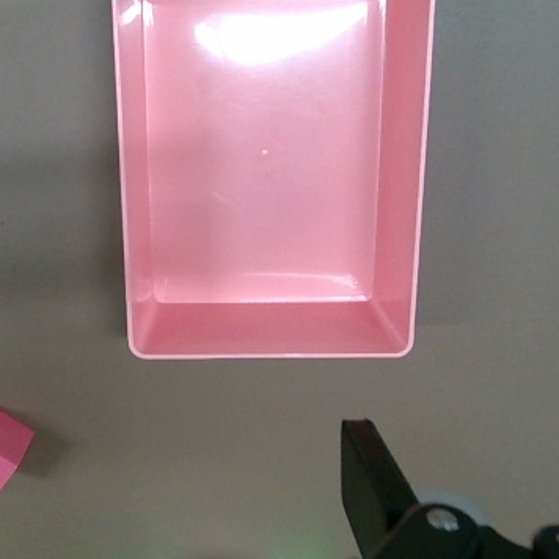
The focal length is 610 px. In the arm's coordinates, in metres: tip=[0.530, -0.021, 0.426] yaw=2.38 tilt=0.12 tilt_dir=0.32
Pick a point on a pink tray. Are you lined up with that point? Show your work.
Pink tray: pixel (274, 76)
Going straight down, the gripper lands at: (212, 171)
Gap right in the image ≈ 0.058 m
Gap up in the image ≈ 0.090 m
Image right, in the arm's axes = (cos(yaw), sin(yaw)) = (cos(2.38), sin(2.38)) = (-0.724, 0.690)
Image up, in the arm's axes = (-sin(yaw), cos(yaw)) = (-0.690, -0.724)
Move = gap right × image right + gap up × image up = 0.058 × (-0.724, 0.690) + 0.090 × (-0.690, -0.724) = (-0.104, -0.025) m
Goal = tip + move = (0.530, -0.021) + (-0.104, -0.025) = (0.426, -0.046) m
Length of the move = √((-0.104)² + (-0.025)²) = 0.107 m
Lined up (within 0.02 m)? 0.107 ≥ 0.02, so no
